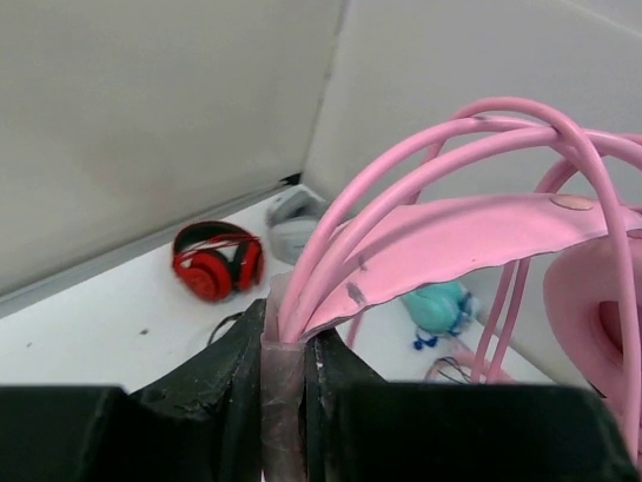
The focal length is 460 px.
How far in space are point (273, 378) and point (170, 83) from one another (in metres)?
0.687

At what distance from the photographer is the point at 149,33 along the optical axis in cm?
62.5

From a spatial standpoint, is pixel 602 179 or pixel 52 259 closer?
pixel 602 179

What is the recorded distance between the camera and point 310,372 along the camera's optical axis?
0.287ft

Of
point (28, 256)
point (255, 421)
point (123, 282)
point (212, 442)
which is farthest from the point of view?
point (123, 282)

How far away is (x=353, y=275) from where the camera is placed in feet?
0.381

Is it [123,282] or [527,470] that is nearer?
[527,470]

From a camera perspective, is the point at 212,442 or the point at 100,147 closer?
the point at 212,442

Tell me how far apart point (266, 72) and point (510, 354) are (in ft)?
2.295

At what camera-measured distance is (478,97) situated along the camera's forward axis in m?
0.775

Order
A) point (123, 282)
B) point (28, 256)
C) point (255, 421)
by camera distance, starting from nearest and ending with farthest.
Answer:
point (255, 421) < point (28, 256) < point (123, 282)

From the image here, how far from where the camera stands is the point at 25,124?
57.8 centimetres

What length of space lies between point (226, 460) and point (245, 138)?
34.95 inches

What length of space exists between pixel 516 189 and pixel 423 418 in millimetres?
831

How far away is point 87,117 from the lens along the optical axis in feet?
2.089

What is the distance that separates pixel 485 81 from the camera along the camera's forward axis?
2.486ft

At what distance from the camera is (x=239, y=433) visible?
0.083 meters

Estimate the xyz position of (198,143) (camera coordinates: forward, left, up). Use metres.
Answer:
(0.830, 0.220, 0.175)

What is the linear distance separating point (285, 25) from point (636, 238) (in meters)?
0.764

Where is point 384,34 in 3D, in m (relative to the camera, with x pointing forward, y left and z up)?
(0.849, -0.114, 0.370)

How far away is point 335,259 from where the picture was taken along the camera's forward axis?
11.5cm

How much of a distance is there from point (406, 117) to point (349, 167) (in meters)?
0.196

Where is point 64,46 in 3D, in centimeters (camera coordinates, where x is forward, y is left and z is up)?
(55.4, 31.0, 23.4)
